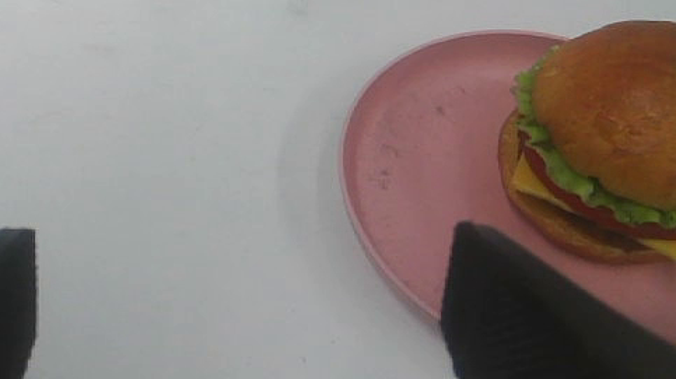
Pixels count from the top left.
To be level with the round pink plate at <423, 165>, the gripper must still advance 26.0 cm.
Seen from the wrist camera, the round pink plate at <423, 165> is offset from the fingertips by 11.1 cm right.
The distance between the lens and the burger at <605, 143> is 30.3 cm.
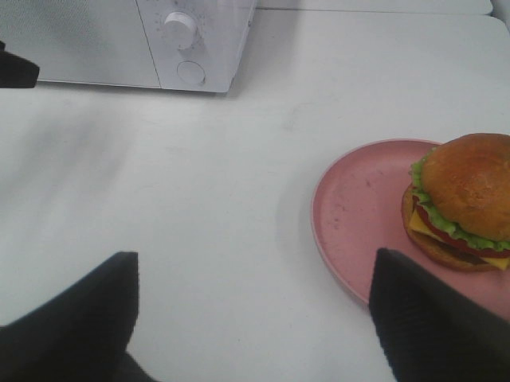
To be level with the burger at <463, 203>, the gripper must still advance 17.0 cm.
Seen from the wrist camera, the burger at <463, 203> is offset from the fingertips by 16.0 cm right.
